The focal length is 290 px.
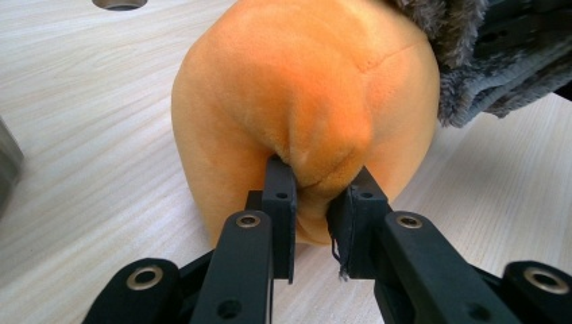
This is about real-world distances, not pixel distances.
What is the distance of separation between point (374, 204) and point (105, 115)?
0.188 metres

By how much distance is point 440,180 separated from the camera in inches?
7.98

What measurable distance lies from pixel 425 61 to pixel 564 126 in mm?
257

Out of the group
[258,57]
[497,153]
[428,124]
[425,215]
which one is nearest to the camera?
[258,57]

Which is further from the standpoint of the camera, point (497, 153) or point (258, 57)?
point (497, 153)

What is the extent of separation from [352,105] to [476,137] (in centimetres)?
20.3

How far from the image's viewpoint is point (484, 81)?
134 mm

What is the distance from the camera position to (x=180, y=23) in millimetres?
276

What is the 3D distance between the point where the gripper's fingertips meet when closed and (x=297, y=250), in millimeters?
58

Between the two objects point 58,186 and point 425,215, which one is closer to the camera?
point 58,186

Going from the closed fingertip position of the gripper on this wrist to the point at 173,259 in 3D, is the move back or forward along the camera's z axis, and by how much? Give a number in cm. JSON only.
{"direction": "forward", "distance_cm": 3.0}

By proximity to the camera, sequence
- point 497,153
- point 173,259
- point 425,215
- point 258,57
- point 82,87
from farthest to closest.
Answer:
point 497,153 → point 82,87 → point 425,215 → point 173,259 → point 258,57

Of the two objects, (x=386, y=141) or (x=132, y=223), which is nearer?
(x=386, y=141)

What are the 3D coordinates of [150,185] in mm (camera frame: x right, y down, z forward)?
(-77, 13, 166)

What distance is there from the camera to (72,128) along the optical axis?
7.15 inches

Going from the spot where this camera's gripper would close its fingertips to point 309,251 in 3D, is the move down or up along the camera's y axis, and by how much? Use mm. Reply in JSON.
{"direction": "down", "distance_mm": 40}

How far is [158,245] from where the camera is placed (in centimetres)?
14.7

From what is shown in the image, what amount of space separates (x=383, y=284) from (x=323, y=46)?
0.232 ft

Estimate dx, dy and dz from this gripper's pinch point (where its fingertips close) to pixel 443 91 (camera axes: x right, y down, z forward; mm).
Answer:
(67, -42, 29)

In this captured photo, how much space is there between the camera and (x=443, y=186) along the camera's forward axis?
0.199 meters

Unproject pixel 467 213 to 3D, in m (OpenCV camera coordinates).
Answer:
(0.117, 0.033, 0.188)

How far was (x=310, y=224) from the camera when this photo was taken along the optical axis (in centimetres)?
10.0

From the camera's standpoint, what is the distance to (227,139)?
95 millimetres

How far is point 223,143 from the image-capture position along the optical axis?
9.6 centimetres

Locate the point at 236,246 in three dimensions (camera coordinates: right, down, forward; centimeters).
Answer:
(-1.0, 1.8, 6.1)

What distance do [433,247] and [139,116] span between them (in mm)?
194

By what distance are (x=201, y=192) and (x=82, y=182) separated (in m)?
0.092
